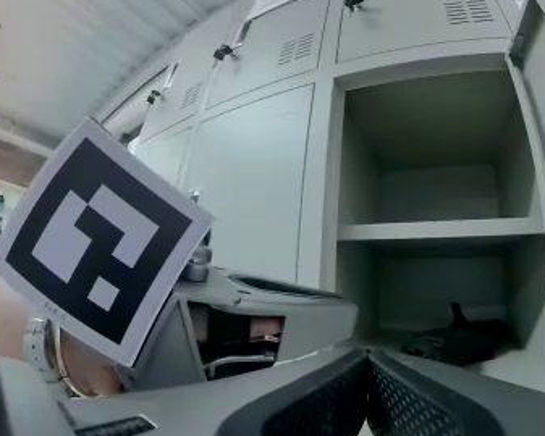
Query: How far does the camera sit from the spot at x=492, y=381? I need it in cm.
Result: 4.8cm.
Query: For this image, determine the depth of the shelf at x=426, y=231. I need it in cm.
Result: 24.5cm.
Query: So which is further, the spot at x=245, y=202 or the spot at x=325, y=270?
Result: The spot at x=245, y=202.
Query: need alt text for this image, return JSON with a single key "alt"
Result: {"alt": "Gripper in front of pale metal lockers, one open with a dark item on its lower level"}
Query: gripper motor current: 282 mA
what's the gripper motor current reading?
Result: The gripper motor current reads 282 mA.
Query: How far back from the lens is the open locker at x=532, y=218? I need it in cm.
Result: 16.7cm.
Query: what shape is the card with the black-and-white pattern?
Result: Square, with rounded corners
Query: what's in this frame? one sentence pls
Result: A wrist-level view looking up at a bank of pale metal lockers, one of them open with a dark item inside, with gripper jaws at the bottom and a black-and-white marker on the left.
